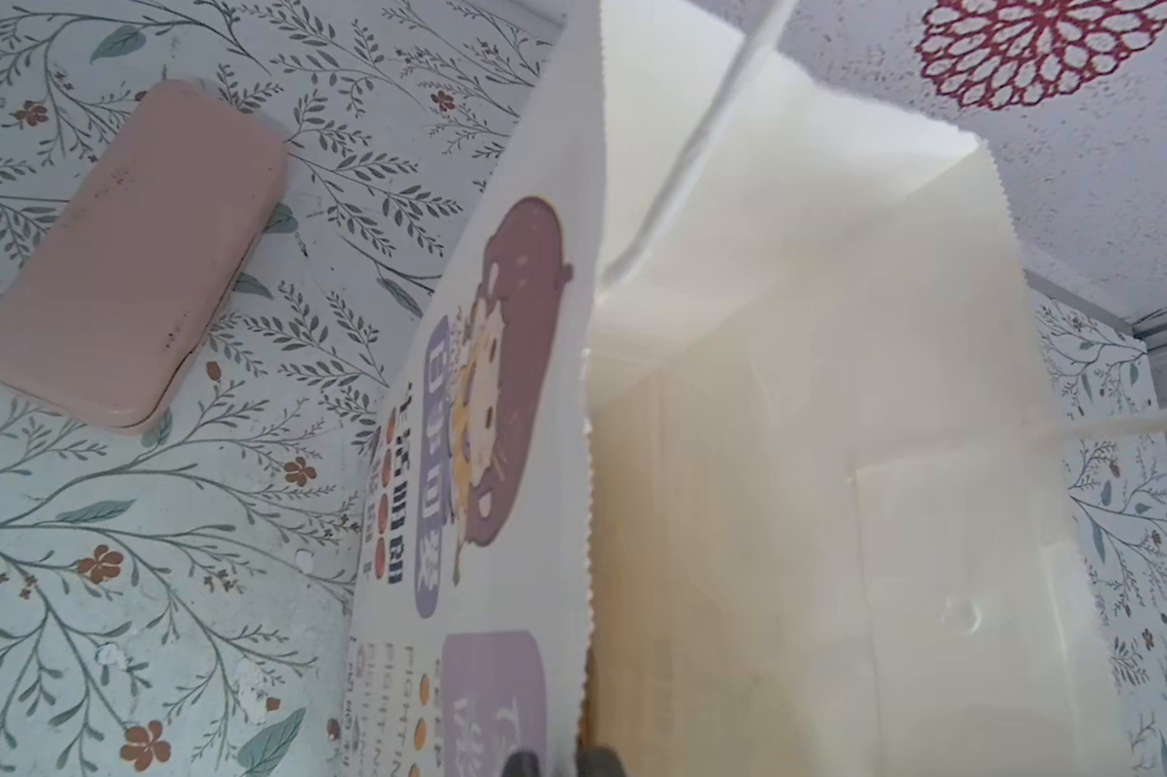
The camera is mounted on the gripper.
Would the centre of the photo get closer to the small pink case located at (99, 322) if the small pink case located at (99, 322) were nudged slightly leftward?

No.

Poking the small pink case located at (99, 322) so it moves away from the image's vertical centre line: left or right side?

Right.

